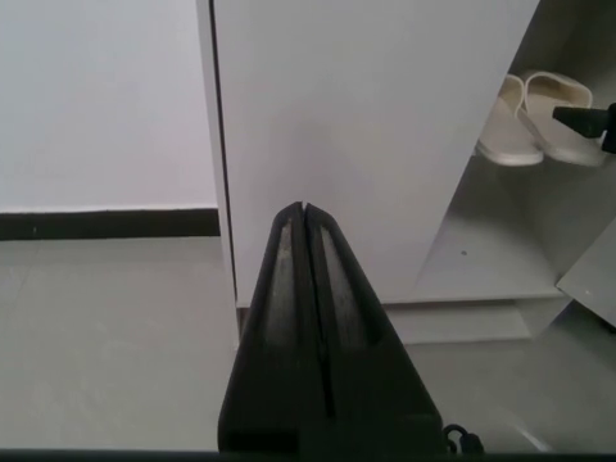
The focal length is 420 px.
- How much distance separates the camera from point (204,345) in cm? Tell me briefly.
- Close to 58.3 centimetres.
- Measure the straight-line distance from point (516,348) to point (144,158). Report lengths in cm. Answer in a sentence.
- It's about 61.7 centimetres.
- Pick the nearer of point (516,348) and point (22,94). Answer in a sentence.
- Point (22,94) is nearer the lens.
- What is the range offset of point (8,290) behind point (354,139) in cm? Tell me briefly.
- About 26.6 centimetres.
